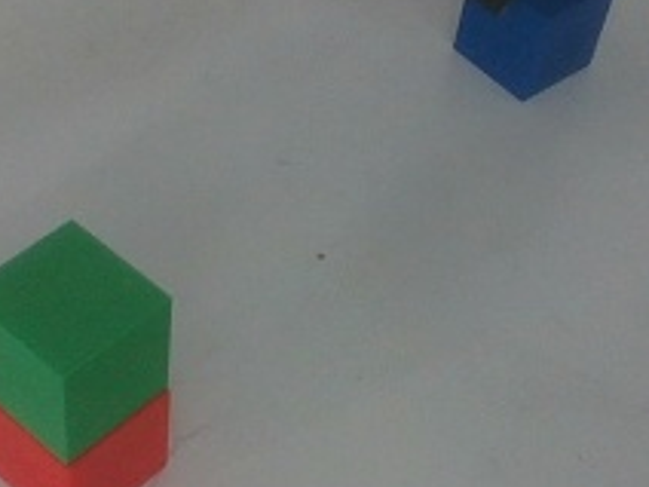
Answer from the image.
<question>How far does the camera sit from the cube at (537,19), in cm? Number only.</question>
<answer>67.4</answer>
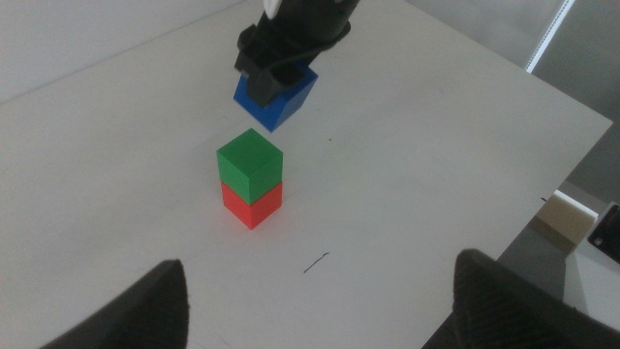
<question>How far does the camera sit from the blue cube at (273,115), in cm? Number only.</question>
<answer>38.1</answer>
